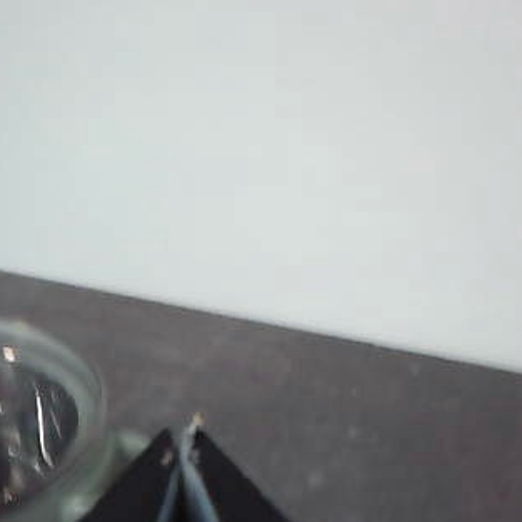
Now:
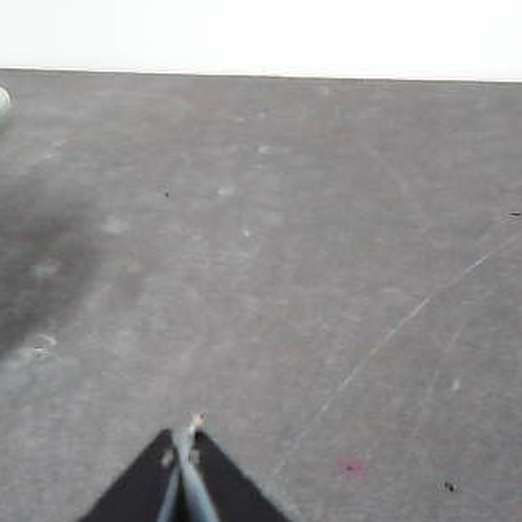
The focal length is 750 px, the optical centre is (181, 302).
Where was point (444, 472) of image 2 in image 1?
out of view
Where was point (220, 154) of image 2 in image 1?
[314, 434]
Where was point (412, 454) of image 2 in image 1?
out of view
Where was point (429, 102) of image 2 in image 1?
[509, 400]
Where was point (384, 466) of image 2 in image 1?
out of view
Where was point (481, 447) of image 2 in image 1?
out of view
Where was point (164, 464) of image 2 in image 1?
on the gripper
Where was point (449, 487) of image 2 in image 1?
out of view
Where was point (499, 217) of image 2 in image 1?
out of view
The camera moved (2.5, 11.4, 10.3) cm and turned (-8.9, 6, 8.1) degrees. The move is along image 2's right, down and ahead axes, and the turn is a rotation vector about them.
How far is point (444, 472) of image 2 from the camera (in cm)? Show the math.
In image 1: out of view, so can't triangulate
Depth: about 29.2 cm
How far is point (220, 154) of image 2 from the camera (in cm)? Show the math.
In image 1: (314, 434)
Lens distortion: small
With the camera's turn undone = (314, 434) rotated by (8.9, -6, -8.1) degrees = (242, 302)
Shift in y = 302 - 154 = 148 px
Pixels from centre = 302 - 302 = 0 px
Depth = (focal length * move down - pixels from centre * move ahead) / shift = (750 * 11.4 - 0 * 10.3) / 148 = (8550 - 0) / 148 = 8550 / 148 = 57.8 cm
